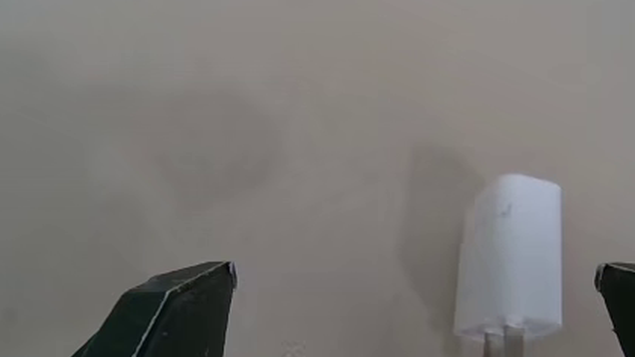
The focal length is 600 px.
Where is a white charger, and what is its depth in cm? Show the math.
Pixel: (510, 260)
Opposite edges: (459, 275), (561, 282)
Size in pixels = √((561 - 459)² + (282 - 275)²) = 102 px
True size ≈ 3.1 cm
Depth = focal length · true size / size in pixels = 600 · 3.1 / 102 = 18.2 cm
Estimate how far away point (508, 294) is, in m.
0.169
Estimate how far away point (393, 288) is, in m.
0.200
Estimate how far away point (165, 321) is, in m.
0.071
